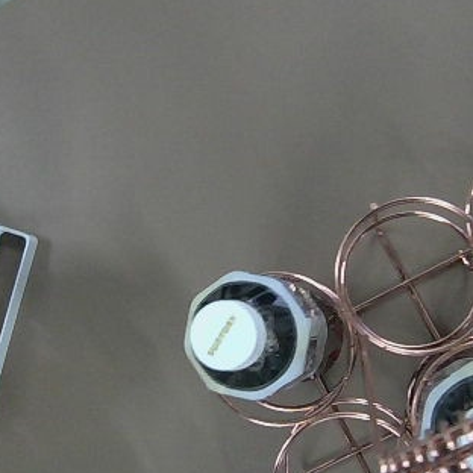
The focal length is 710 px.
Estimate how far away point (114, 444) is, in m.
0.512
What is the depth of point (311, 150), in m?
0.487
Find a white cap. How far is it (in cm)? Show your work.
Pixel: (228, 331)
Edge pixels: (190, 335), (266, 335)
Size in pixels = 266 - 190 = 76 px
Actual size ≈ 3.8 cm
Depth = focal length × actual size / size in pixels = 710 × 3.8 / 76 = 35.5 cm
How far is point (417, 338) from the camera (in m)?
0.476
